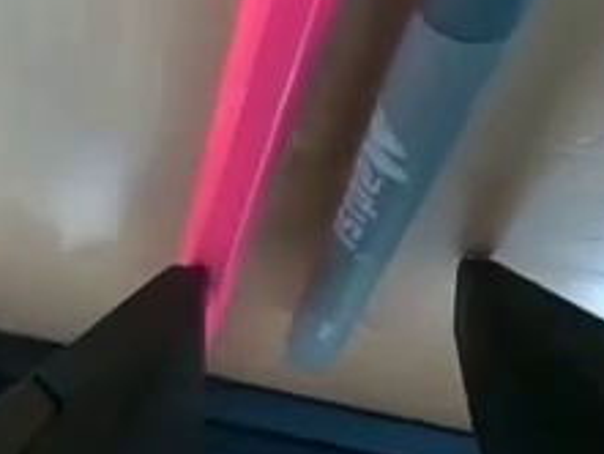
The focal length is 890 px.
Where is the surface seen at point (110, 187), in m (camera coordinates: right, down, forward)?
(-0.022, -0.005, 0.100)

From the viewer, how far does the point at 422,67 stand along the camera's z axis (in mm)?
75

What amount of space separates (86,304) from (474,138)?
0.07 metres

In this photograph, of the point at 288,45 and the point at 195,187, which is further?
the point at 195,187

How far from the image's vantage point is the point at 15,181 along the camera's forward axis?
3.89 inches

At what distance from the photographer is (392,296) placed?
11.8 centimetres

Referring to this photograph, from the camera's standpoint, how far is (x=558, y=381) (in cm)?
8.1

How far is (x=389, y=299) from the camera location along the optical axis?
0.12 m

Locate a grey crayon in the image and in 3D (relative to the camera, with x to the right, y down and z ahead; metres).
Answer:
(427, 102), at (0.011, -0.011, 0.078)

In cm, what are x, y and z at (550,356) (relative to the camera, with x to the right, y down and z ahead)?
(2.2, 1.1, 8.2)

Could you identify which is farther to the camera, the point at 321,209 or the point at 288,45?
the point at 321,209

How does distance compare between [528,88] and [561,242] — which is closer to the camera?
[528,88]

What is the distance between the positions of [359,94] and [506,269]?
0.101 feet

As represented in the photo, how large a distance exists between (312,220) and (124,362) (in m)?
0.03

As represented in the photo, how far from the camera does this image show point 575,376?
7.8cm

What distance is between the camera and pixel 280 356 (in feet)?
0.46

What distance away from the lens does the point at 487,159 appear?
0.09m

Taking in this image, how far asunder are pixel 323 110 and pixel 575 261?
3.7 centimetres
